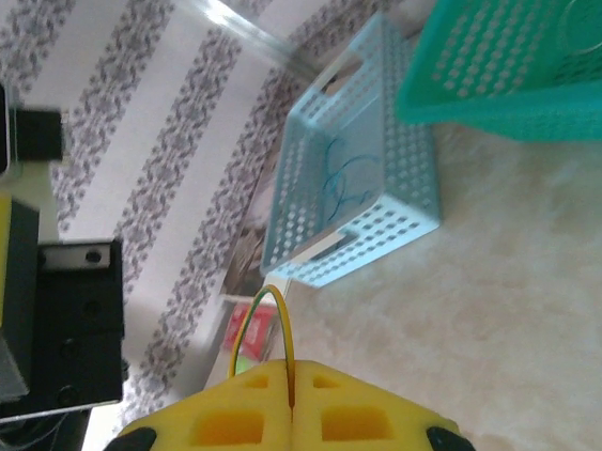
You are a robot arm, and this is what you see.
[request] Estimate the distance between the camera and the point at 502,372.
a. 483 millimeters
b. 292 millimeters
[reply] b
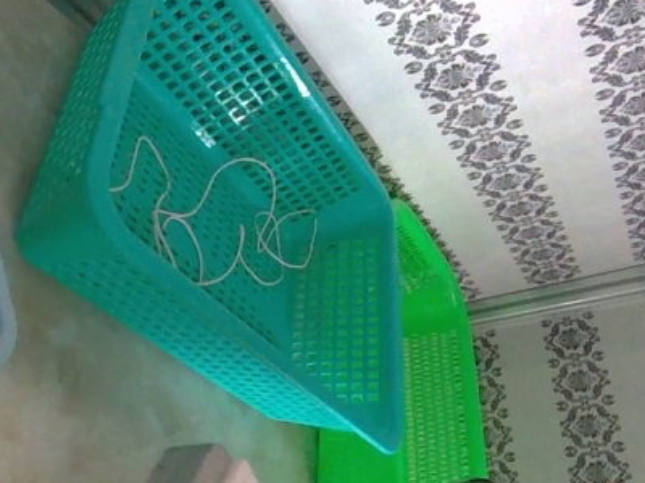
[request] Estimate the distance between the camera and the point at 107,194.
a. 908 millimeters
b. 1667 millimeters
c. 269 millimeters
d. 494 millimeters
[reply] c
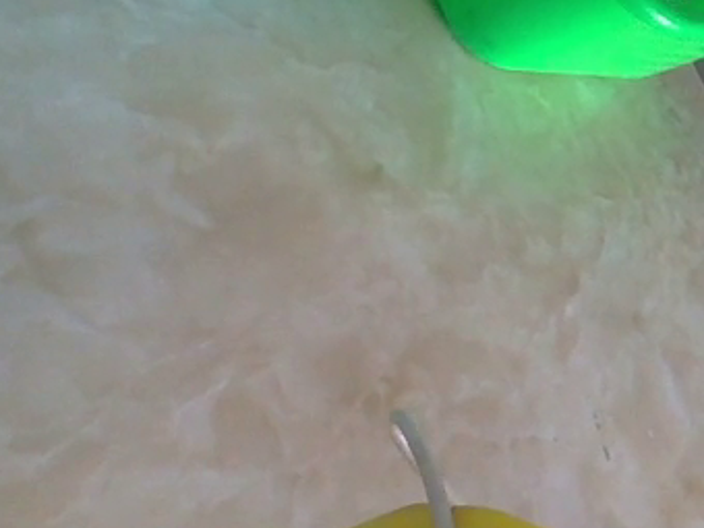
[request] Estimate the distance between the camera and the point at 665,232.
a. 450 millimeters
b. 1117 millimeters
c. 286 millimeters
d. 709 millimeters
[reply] a
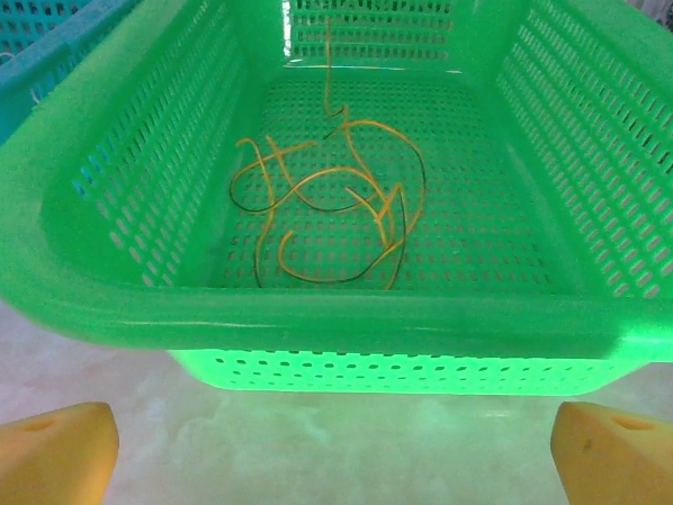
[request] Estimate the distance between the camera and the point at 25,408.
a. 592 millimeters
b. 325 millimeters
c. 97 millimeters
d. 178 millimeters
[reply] d
